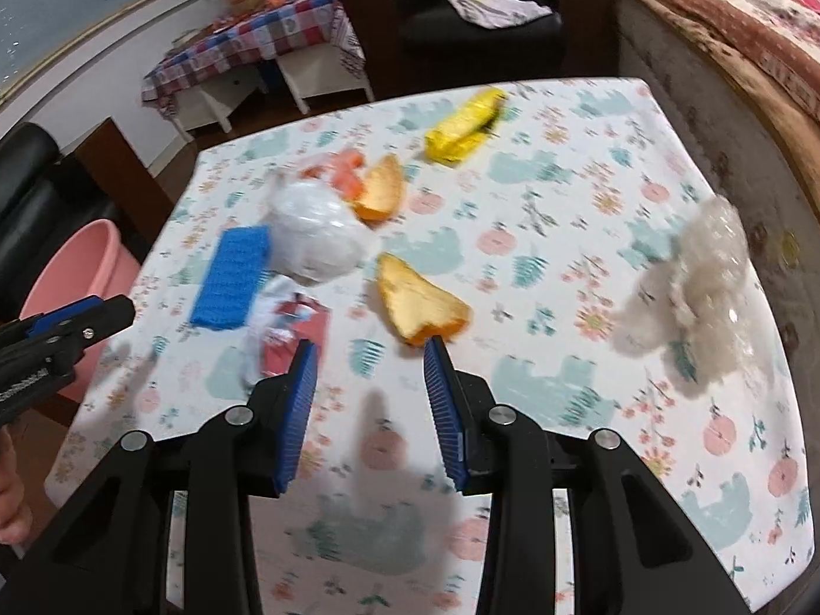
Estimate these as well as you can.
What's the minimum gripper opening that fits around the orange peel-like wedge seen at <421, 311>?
3.2 cm
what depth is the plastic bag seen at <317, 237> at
21.5 cm
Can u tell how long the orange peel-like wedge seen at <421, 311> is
5.2 cm
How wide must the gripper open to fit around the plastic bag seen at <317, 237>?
6.3 cm
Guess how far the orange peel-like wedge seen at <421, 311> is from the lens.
18.3 cm
